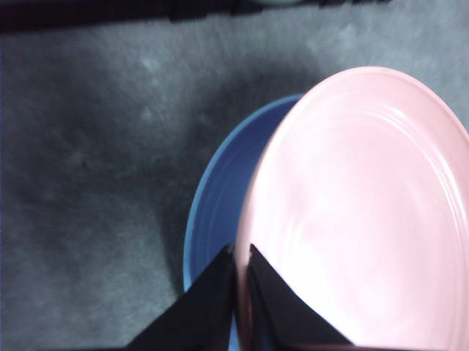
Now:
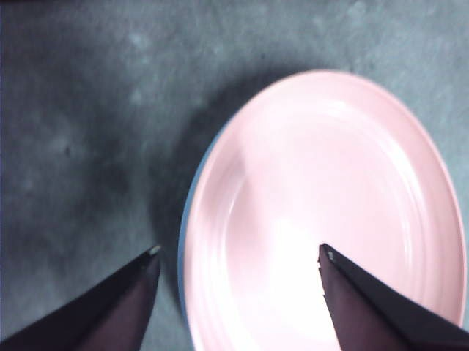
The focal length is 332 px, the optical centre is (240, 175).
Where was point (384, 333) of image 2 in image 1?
on the gripper
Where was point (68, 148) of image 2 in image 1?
[84, 161]
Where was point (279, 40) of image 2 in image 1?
[276, 62]
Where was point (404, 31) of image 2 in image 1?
[392, 52]
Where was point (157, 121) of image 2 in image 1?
[165, 137]
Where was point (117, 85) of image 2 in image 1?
[129, 104]
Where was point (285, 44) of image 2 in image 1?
[282, 66]
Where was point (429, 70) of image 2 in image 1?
hidden
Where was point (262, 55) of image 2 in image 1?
[261, 76]
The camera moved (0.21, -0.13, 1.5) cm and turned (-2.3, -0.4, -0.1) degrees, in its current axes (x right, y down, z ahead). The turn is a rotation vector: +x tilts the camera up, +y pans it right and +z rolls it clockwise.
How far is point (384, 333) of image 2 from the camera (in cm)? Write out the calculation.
In image 1: it moves with the camera, so can't triangulate
Depth: about 7.7 cm
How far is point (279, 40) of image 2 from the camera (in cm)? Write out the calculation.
In image 1: (276, 62)
Lens distortion: small
With the camera's turn undone = (276, 62) rotated by (2.3, 0.4, 0.1) degrees = (279, 47)
Disparity in y = 47 - 40 = 7 px, too small to triangulate
Depth: about 21.7 cm
